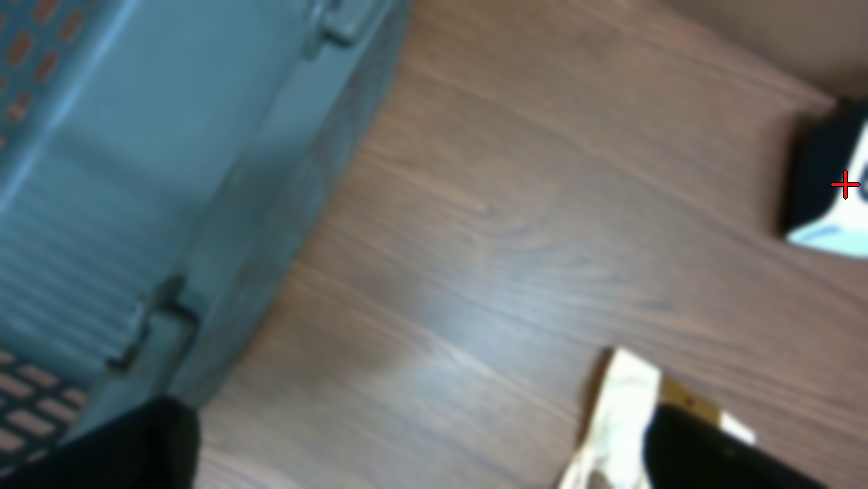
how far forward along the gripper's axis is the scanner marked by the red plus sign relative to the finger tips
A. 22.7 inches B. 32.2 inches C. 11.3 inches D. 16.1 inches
C. 11.3 inches
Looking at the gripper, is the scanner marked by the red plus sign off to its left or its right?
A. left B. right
B. right
